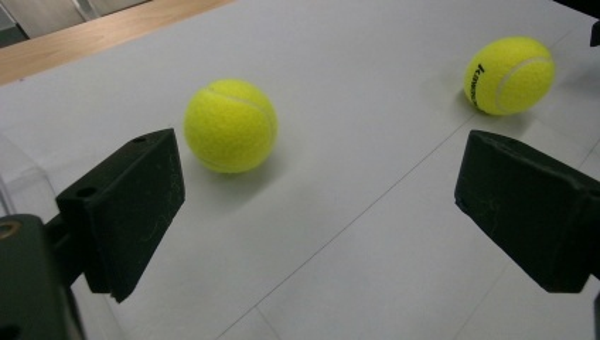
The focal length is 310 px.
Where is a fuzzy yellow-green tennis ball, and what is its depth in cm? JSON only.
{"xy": [508, 75], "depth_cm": 24.7}
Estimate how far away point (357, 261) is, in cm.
20.5
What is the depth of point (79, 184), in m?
0.07
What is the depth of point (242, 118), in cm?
19.5
